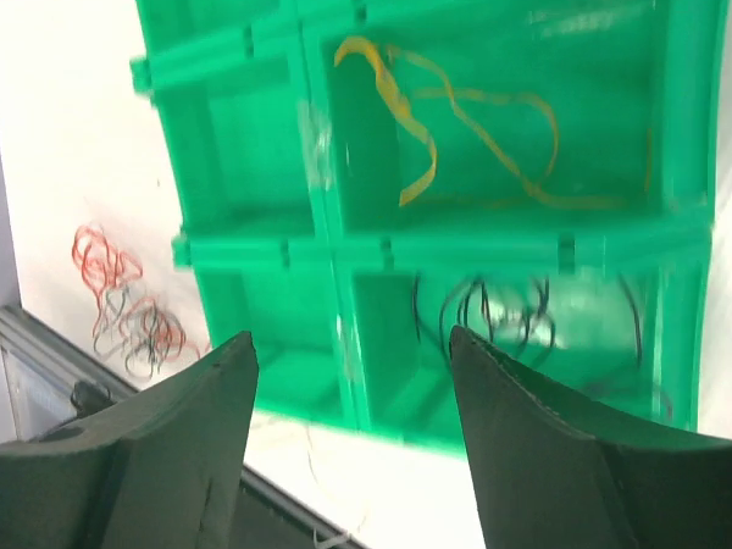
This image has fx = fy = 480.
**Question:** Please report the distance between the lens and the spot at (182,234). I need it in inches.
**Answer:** 14.0

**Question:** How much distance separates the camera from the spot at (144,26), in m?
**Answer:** 0.341

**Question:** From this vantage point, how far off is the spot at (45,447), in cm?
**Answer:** 6.0

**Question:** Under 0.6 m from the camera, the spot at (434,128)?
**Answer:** Yes.

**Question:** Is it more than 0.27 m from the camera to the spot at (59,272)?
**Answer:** Yes.

